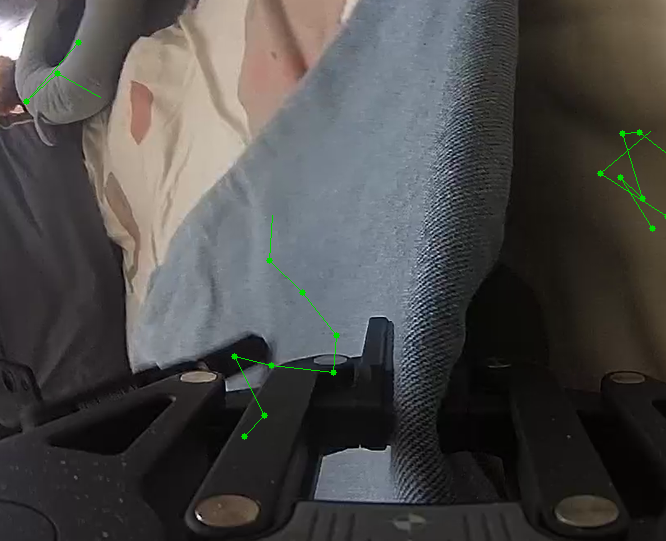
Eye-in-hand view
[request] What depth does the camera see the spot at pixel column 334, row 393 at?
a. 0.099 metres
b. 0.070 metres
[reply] a
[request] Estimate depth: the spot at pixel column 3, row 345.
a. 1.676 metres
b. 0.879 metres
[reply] b
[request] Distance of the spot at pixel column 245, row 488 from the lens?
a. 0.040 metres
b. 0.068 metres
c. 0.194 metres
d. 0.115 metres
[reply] b
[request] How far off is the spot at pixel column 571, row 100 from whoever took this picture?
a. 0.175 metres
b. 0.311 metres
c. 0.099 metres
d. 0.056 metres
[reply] a
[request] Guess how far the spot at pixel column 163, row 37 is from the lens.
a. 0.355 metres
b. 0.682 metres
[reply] b
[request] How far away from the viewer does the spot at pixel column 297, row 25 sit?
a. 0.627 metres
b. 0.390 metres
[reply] b
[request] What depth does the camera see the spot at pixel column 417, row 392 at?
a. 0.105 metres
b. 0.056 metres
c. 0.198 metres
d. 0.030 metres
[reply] a
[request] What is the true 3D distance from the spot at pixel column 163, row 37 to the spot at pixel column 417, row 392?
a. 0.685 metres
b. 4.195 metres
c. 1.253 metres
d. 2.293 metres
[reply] a
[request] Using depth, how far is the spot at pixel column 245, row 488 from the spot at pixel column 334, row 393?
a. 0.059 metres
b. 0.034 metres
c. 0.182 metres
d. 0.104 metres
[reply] b
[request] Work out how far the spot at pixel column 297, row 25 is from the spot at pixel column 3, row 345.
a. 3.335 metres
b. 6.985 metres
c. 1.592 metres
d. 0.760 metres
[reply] d
